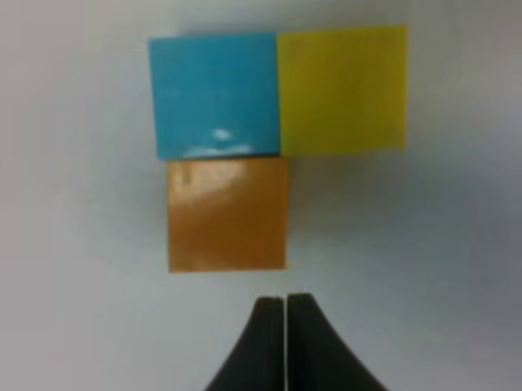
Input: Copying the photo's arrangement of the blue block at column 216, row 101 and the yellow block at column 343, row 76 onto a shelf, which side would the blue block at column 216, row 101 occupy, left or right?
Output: Left.
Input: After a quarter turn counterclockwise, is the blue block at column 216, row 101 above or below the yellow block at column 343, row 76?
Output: Below.
